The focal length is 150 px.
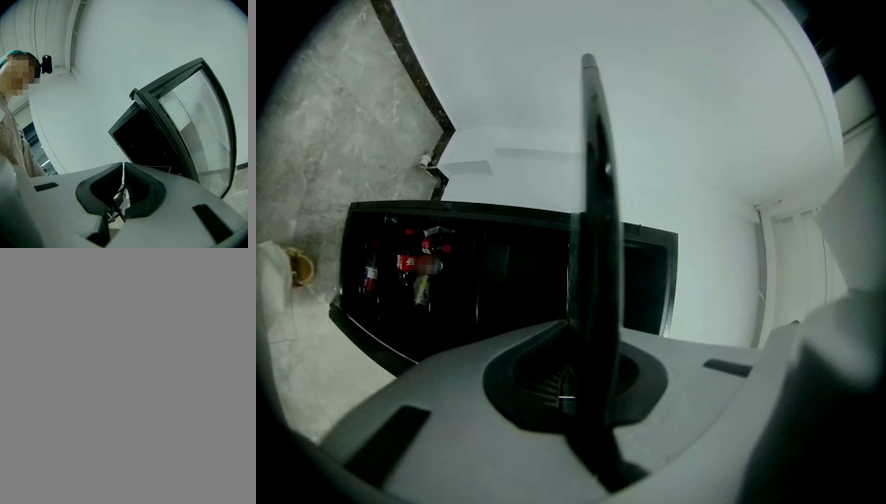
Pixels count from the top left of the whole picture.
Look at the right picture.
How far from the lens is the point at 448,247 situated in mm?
420

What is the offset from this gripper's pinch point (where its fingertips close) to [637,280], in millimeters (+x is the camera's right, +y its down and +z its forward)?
(151, 18, 222)

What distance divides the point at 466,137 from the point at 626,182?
919mm

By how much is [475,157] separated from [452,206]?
1.917 feet

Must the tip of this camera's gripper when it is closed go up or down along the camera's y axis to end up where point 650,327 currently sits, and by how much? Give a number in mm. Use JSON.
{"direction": "down", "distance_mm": 119}

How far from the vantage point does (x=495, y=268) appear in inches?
19.33

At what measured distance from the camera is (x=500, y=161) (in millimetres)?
657

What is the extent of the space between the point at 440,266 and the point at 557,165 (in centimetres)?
67.8

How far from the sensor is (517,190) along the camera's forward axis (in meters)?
0.66

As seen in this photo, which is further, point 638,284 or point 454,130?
point 454,130

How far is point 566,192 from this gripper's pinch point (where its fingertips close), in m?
0.66

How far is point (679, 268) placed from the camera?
723 mm

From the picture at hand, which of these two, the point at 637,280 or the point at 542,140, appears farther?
the point at 542,140

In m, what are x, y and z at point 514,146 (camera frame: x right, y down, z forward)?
(-0.286, -0.531, 0.643)

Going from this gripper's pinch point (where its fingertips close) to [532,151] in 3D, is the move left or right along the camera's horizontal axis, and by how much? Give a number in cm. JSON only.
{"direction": "left", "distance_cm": 19.7}

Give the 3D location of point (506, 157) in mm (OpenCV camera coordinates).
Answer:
(-335, -488, 670)

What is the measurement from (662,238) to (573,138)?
2.253 ft

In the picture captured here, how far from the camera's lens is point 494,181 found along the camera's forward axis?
65.3 centimetres

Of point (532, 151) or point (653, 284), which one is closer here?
point (653, 284)

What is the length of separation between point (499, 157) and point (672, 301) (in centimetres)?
93.6

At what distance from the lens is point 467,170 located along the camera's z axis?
0.66 metres

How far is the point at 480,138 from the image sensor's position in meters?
0.62

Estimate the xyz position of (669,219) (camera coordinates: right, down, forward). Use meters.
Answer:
(0.541, -0.169, 0.715)

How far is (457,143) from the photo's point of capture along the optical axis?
607mm

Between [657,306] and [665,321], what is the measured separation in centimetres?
3.7
